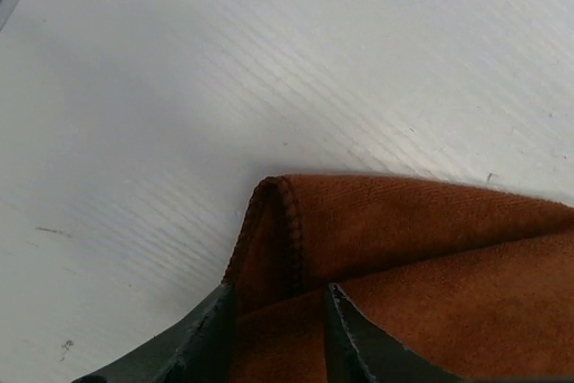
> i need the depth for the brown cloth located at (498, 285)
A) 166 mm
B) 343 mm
A
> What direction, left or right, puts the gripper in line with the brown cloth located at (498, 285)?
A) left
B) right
B
